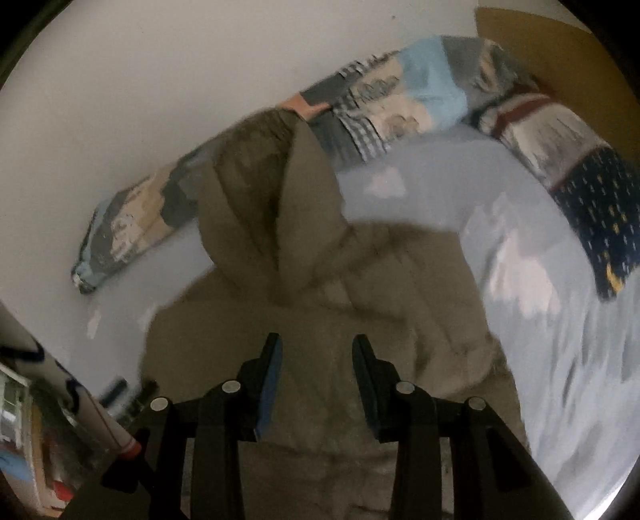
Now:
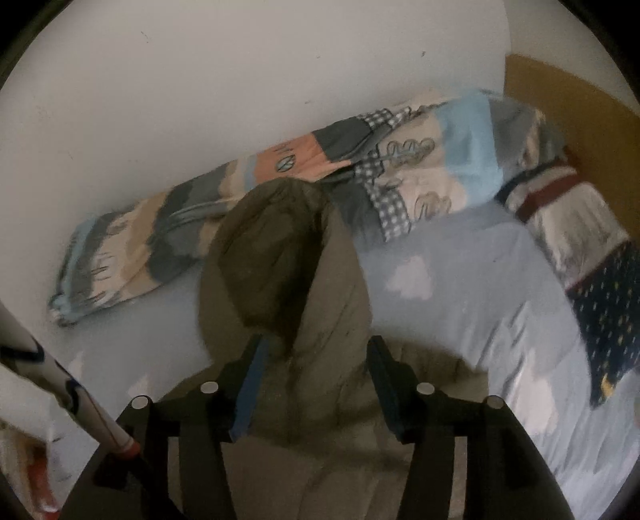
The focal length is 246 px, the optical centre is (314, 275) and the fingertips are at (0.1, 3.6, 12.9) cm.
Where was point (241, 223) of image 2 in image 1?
[230, 146]
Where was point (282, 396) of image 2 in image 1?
[266, 276]
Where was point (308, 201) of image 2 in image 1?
[287, 125]
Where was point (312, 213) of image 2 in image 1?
[289, 132]
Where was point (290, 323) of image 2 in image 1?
[274, 219]
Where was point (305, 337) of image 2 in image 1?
[283, 224]
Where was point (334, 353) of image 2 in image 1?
[309, 234]
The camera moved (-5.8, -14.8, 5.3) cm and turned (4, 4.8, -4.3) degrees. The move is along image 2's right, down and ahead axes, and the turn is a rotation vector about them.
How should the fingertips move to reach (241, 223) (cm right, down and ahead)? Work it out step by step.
In image 1: (230, 146)
Lens distortion: too large to triangulate
Depth ~ 33.9 cm
Right of the camera ~ -10.6 cm
Down from the camera ~ -7.5 cm
From the fingertips = (right, down, depth) - fingertips = (-10.6, -7.5, 33.9) - (0.1, 3.6, 12.9) = (-10.7, -11.1, 21.0) cm
Between the fingers? no
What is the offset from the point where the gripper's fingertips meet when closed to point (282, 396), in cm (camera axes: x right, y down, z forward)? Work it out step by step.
In image 1: (266, 276)
Lens distortion: too large to triangulate
Depth ~ 31.7 cm
Right of the camera ~ -4.6 cm
Down from the camera ~ 17.3 cm
From the fingertips = (right, down, depth) - fingertips = (-4.6, 17.3, 31.7) - (0.1, 3.6, 12.9) = (-4.7, 13.7, 18.8) cm
Between the fingers? no
